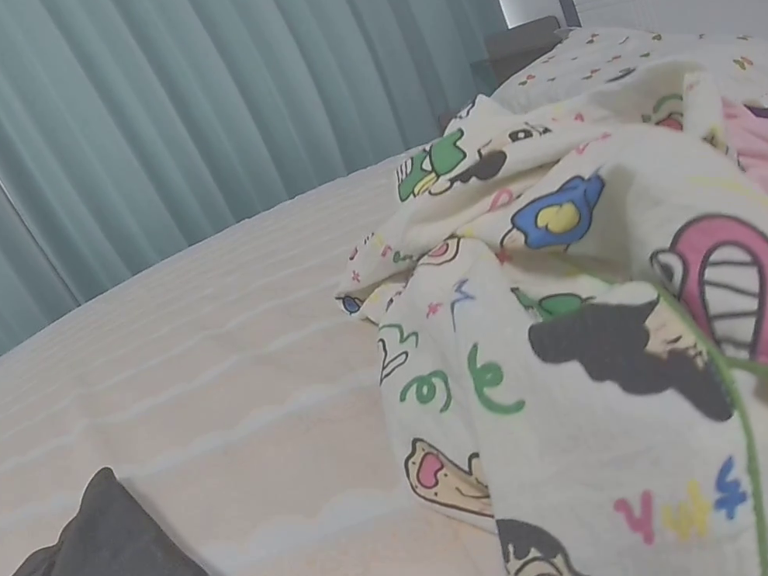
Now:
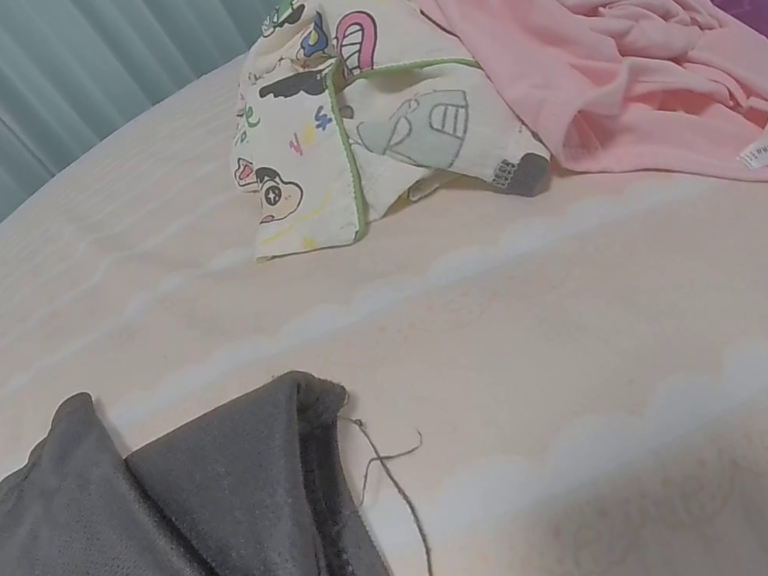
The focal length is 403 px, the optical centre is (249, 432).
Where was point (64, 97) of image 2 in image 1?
[98, 224]
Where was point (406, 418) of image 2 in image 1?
out of view
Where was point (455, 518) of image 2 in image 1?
out of view
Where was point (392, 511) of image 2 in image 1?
out of view
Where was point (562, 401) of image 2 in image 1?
out of view
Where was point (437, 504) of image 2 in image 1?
out of view
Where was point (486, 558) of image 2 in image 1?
out of view
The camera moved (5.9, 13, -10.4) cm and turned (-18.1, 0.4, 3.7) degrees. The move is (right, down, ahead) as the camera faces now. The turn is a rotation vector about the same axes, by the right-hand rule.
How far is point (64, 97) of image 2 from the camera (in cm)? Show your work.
Same point in image 1: (98, 224)
Lens distortion: too large to triangulate
Estimated depth: about 101.9 cm
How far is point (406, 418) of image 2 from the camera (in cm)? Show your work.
Same point in image 1: out of view, so can't triangulate
Estimated depth: about 10.5 cm
